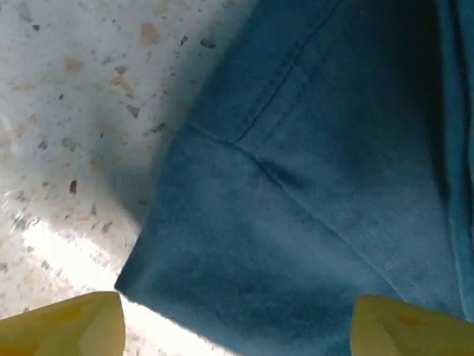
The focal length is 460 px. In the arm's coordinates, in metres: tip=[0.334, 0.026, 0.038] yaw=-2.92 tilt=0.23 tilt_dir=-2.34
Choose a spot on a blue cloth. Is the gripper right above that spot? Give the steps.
Blue cloth: pixel (395, 135)
Where the gripper would land: (219, 250)
Gap right in the picture ≈ 0.043 m
Gap up in the picture ≈ 0.028 m
Picture right, in the arm's axes = (cos(yaw), sin(yaw)) = (cos(-2.92), sin(-2.92)) = (-0.976, -0.220)
Picture up, in the arm's axes = (-sin(yaw), cos(yaw)) = (0.220, -0.976)
Move = gap right * picture right + gap up * picture up = 0.043 * (-0.976, -0.220) + 0.028 * (0.220, -0.976) = (-0.036, -0.037) m
Target = tip + move = (0.334, 0.026) + (-0.036, -0.037) = (0.298, -0.011) m
Length of the move = sqrt((-0.036)^2 + (-0.037)^2) = 0.052 m
Lined up (within 0.02 m)? 0.052 >= 0.02, so no
